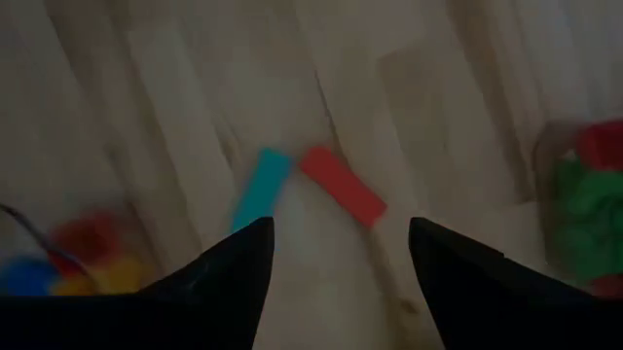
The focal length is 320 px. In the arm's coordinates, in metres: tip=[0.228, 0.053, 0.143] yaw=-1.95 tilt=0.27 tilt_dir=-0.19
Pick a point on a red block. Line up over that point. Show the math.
Red block: at (321, 164)
Where the gripper would land: (337, 182)
Gap right in the image ≈ -0.012 m
Gap up in the image ≈ 0.014 m
Image right, in the arm's axes = (cos(yaw), sin(yaw)) = (cos(-1.95), sin(-1.95)) = (-0.370, -0.929)
Image up, in the arm's axes = (-sin(yaw), cos(yaw)) = (0.929, -0.370)
Move = gap right × image right + gap up × image up = -0.012 × (-0.370, -0.929) + 0.014 × (0.929, -0.370) = (0.017, 0.006) m
New position = tip + move = (0.228, 0.053) + (0.017, 0.006) = (0.245, 0.059) m
Distance to move = √(0.017² + 0.006²) = 0.018 m
Already lined up (within 0.02 m)? 0.018 < 0.02, so yes
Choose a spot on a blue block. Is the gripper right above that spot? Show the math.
Blue block: at (256, 205)
Where the gripper would land: (337, 182)
Gap right in the image ≈ -0.063 m
Gap up in the image ≈ -0.018 m
Image right, in the arm's axes = (cos(yaw), sin(yaw)) = (cos(-1.95), sin(-1.95)) = (-0.370, -0.929)
Image up, in the arm's axes = (-sin(yaw), cos(yaw)) = (0.929, -0.370)
Move = gap right × image right + gap up × image up = -0.063 × (-0.370, -0.929) + (-0.018) × (0.929, -0.370) = (0.007, 0.065) m
New position = tip + move = (0.228, 0.053) + (0.007, 0.065) = (0.235, 0.118) m
Distance to move = √(0.007² + 0.065²) = 0.065 m
Lined up (within 0.02 m)? 0.065 ≥ 0.02, so no
